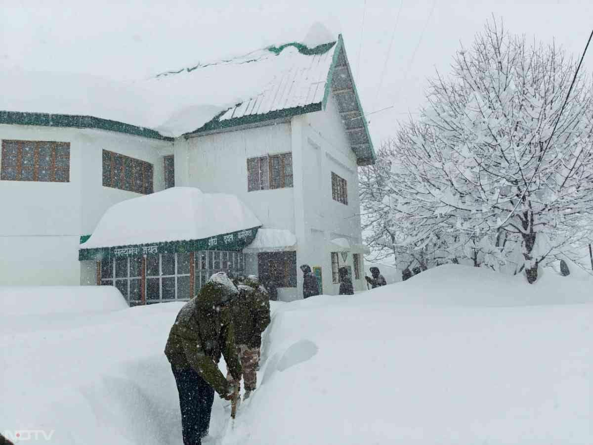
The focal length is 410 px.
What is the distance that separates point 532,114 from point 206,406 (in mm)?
7200

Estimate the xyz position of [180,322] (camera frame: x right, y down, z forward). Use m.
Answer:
(-1.00, 0.86, 3.53)

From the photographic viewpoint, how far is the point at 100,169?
11.3m

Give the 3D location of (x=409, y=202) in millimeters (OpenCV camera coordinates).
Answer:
(2289, -404, 8336)

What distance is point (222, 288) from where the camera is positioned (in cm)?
353

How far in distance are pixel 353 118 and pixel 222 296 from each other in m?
13.7

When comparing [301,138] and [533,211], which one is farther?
[301,138]

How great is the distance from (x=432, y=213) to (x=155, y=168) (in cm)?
896

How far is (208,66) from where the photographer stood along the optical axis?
52.4 ft

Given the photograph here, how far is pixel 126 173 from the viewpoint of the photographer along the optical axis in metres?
12.2

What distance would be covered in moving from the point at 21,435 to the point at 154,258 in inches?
338

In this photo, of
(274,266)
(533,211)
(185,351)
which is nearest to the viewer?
(185,351)

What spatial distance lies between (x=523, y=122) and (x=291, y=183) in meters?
6.32

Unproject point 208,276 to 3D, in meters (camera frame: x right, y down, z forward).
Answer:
(-2.32, 1.41, 10.84)

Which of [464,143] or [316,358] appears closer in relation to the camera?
[316,358]

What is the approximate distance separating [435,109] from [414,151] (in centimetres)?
96

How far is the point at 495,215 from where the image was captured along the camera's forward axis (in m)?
7.69

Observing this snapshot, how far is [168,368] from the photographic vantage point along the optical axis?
4629mm

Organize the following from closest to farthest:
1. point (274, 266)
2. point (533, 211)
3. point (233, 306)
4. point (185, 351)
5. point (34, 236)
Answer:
point (185, 351) → point (233, 306) → point (533, 211) → point (34, 236) → point (274, 266)

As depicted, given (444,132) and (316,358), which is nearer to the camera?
(316,358)

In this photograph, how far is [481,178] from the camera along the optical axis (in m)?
7.55

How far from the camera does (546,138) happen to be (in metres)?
7.28

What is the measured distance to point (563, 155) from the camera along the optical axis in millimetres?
7418
